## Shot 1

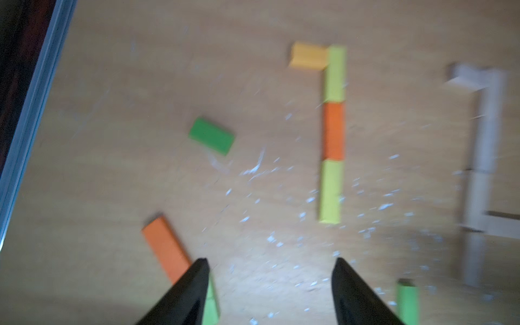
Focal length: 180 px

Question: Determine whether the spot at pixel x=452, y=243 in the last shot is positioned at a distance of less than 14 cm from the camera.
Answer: Nope.

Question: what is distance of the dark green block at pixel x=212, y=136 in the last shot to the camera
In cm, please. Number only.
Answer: 26.7

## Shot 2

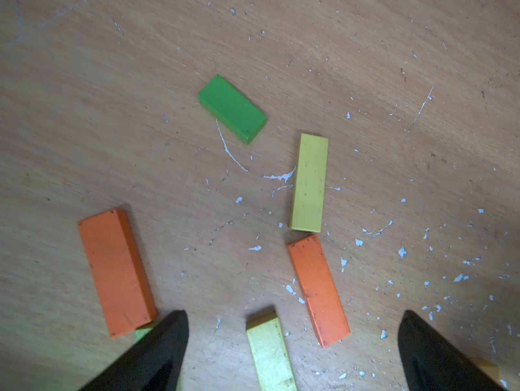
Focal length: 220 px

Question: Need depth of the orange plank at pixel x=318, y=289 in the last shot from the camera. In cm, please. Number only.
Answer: 19.0

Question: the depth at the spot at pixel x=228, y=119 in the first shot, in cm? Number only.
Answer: 28.5

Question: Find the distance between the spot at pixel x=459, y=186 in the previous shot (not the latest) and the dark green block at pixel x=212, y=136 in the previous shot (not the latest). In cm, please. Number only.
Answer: 41.9

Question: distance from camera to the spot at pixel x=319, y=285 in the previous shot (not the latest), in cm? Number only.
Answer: 27.4

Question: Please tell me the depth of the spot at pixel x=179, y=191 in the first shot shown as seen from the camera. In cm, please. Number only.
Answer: 26.8

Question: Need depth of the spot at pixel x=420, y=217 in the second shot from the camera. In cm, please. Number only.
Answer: 21.9

